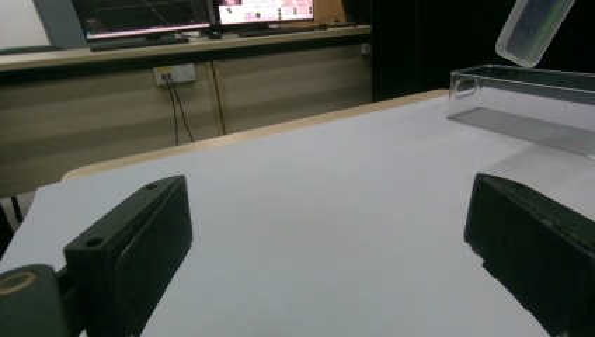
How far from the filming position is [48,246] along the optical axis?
262mm

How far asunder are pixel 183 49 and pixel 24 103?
60.7 centimetres

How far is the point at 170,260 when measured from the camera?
0.081 meters

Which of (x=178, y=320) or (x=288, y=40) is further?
(x=288, y=40)

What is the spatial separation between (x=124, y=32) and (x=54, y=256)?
157.8 centimetres

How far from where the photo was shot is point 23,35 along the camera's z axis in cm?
169.0

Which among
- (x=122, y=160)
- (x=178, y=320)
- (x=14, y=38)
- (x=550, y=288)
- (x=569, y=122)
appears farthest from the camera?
(x=14, y=38)

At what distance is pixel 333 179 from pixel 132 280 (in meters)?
0.284

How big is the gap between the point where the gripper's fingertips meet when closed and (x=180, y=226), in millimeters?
52

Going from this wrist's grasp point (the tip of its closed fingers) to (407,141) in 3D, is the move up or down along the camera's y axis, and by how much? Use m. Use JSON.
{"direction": "up", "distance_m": 0.046}

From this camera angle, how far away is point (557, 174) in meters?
0.318

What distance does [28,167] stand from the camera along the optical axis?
3.882 ft

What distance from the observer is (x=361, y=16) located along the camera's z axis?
1840mm

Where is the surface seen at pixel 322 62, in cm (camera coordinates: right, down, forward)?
(13.5, -60.0, 171.8)

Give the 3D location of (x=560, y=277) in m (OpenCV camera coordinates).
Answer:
(0.057, 0.024, 0.066)

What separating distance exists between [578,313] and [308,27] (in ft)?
6.317

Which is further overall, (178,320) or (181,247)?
(178,320)

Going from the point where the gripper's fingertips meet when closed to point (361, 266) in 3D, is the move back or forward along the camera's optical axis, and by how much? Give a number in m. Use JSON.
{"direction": "forward", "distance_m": 0.109}

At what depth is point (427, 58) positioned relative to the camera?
4.330 feet

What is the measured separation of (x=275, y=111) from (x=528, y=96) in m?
1.398

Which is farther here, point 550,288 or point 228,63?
point 228,63

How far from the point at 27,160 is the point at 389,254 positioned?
4.812ft

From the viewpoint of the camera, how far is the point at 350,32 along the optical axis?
1.560 meters

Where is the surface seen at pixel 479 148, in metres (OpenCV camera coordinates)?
(0.231, -0.026, 0.387)

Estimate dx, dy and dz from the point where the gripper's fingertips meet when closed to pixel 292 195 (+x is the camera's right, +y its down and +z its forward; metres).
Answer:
(-0.015, 0.020, 0.199)

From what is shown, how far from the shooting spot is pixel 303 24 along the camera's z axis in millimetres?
1839

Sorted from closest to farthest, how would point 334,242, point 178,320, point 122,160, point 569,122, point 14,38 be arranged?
point 178,320 → point 334,242 → point 569,122 → point 122,160 → point 14,38
